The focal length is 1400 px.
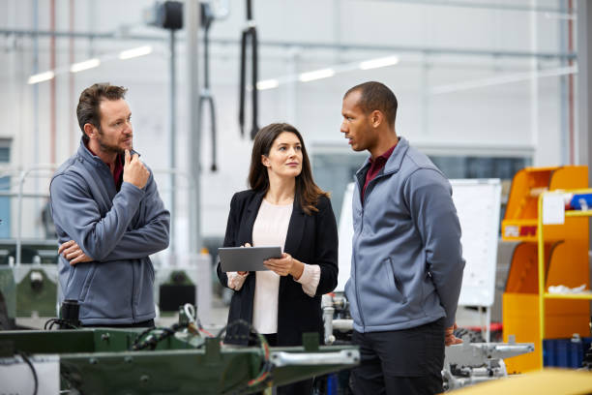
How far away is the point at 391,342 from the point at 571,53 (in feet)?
57.0

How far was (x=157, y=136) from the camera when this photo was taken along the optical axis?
18618 millimetres

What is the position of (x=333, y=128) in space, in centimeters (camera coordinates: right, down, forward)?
(52, -96, 1943)

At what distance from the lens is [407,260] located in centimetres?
415

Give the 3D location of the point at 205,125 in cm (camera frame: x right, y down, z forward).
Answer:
(-121, -96, 1865)

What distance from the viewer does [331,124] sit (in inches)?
764

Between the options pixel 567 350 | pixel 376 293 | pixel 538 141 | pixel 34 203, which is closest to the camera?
pixel 376 293

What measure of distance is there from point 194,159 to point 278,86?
8.82 meters

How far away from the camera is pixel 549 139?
20746mm

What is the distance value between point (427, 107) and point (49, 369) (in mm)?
17127

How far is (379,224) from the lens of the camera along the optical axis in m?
4.22

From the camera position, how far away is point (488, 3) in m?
20.9

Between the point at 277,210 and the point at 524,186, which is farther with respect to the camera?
the point at 524,186

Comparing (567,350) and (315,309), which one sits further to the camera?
(567,350)

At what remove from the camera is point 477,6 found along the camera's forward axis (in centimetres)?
2082

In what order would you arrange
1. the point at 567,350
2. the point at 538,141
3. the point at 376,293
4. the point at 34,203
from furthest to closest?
the point at 538,141 → the point at 34,203 → the point at 567,350 → the point at 376,293

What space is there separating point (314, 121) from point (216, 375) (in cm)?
1617

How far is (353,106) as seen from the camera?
14.3 ft

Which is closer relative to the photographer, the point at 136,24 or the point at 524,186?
the point at 524,186

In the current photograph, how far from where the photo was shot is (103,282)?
4.30 m

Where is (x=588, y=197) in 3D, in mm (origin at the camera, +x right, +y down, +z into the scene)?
(1458, 2, 6968)

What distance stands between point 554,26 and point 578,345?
1430cm

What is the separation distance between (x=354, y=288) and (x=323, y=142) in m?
14.9
